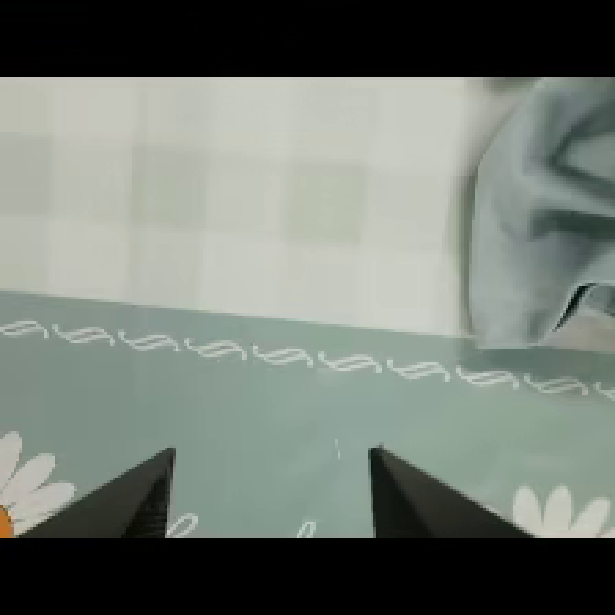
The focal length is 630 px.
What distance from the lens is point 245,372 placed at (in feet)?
1.124

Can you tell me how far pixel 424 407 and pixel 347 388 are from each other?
4.3cm

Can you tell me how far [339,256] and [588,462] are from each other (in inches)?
6.84

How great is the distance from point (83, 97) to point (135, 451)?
7.50 inches

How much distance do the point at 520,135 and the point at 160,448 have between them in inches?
9.72

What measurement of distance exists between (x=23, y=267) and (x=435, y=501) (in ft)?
0.881

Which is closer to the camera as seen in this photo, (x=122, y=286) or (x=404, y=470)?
(x=404, y=470)

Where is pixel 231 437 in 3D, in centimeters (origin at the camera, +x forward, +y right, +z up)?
(34.7, -1.9, -5.3)

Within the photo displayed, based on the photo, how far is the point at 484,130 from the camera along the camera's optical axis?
12.45 inches

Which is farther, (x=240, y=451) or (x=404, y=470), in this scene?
(x=240, y=451)

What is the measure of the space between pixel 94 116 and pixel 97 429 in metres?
0.168

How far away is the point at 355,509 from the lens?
0.348m

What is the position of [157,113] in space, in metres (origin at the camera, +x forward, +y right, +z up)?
(0.325, -0.056, 0.118)

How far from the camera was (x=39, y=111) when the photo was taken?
0.328 meters

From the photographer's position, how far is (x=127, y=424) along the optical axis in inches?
13.75

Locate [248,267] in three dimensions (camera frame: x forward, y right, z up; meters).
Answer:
(0.335, -0.010, 0.039)

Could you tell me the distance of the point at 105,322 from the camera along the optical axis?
1.127ft

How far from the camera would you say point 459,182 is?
321 mm

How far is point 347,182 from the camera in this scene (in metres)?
0.324

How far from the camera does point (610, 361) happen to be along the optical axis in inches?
13.02
